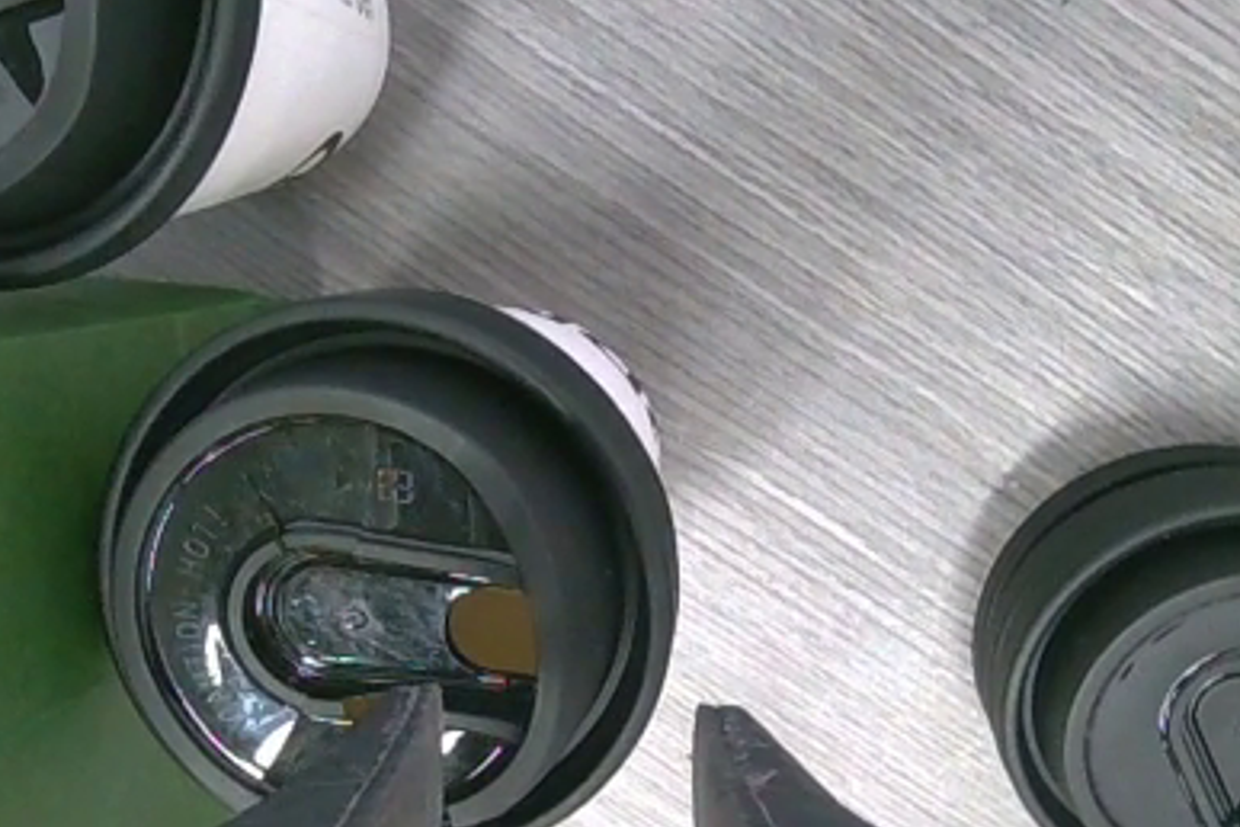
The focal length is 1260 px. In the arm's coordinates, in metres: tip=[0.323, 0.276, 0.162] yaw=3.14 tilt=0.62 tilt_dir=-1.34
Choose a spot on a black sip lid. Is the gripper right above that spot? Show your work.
Black sip lid: pixel (1225, 665)
Going straight down, the gripper lands at: (587, 672)
Offset right in the image ≈ 0.108 m
Offset up in the image ≈ -0.021 m
Image right, in the arm's axes = (cos(yaw), sin(yaw)) = (cos(3.14), sin(3.14)) = (-1.000, 0.002)
Image up, in the arm's axes = (-sin(yaw), cos(yaw)) = (-0.002, -1.000)
Move = offset right * image right + offset up * image up = 0.108 * (-1.000, 0.002) + (-0.021) * (-0.002, -1.000) = (-0.108, 0.021) m
Goal = tip + move = (0.323, 0.276) + (-0.108, 0.021) = (0.215, 0.297) m
Distance to move = sqrt((-0.108)^2 + 0.021^2) = 0.110 m
Lined up (within 0.02 m)? 0.110 >= 0.02, so no
